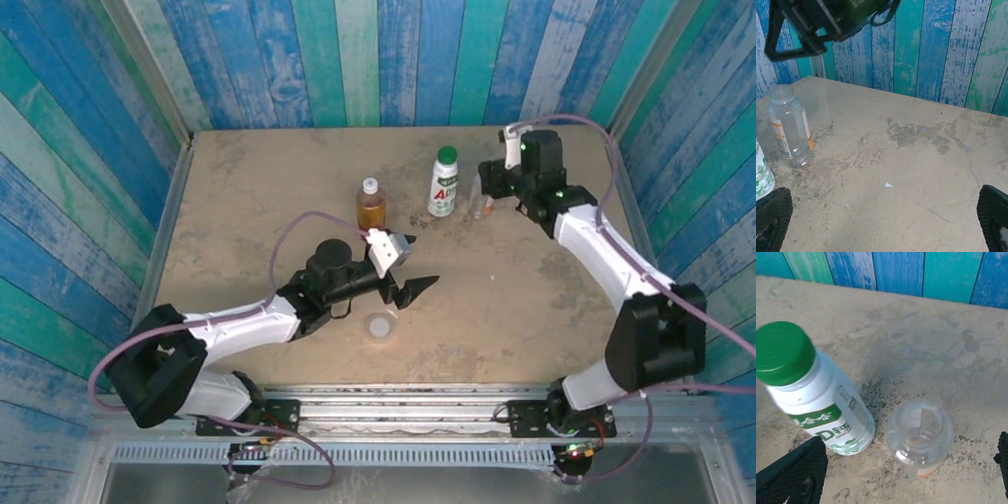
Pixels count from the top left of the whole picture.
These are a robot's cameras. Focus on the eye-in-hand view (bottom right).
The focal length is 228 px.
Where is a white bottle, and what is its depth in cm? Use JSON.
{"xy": [824, 406], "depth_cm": 17.1}
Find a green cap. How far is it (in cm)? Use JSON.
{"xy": [778, 353], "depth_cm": 13.3}
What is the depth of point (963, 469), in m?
0.285
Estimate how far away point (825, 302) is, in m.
0.436
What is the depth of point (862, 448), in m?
0.284
